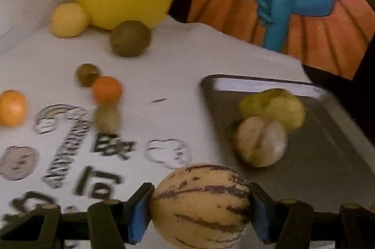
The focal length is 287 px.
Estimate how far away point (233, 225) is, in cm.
12.0
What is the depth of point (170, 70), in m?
0.392
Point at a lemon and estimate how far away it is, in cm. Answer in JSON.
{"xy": [69, 19], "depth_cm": 38.4}
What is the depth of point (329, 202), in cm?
24.1
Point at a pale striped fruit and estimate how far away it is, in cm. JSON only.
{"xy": [261, 139], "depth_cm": 24.8}
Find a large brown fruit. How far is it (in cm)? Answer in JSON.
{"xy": [131, 37], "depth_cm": 37.6}
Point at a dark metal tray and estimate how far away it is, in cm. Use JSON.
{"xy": [343, 145], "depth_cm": 32.1}
